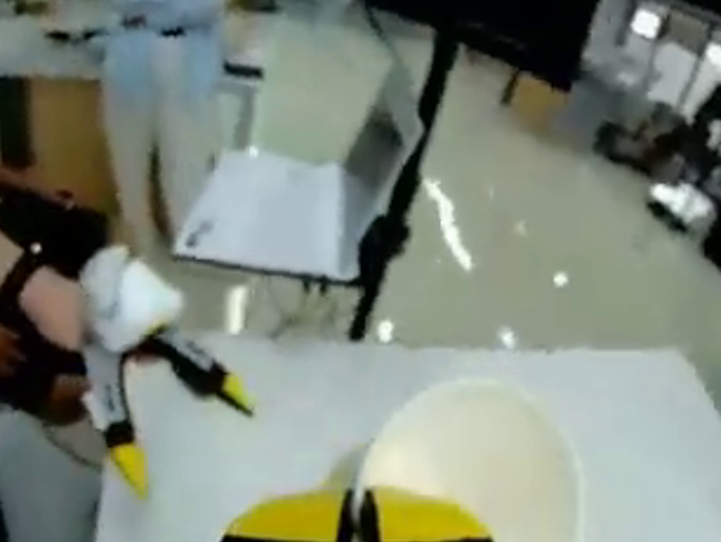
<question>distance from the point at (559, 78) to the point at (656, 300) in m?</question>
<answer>3.28</answer>
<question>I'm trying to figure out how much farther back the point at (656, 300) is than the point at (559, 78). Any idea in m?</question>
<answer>2.65</answer>
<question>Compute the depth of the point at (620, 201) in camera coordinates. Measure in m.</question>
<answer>4.34</answer>
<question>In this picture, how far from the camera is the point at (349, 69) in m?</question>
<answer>4.86</answer>
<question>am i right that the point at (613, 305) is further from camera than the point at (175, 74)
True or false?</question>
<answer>True</answer>
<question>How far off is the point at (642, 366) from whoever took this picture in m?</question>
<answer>0.98</answer>
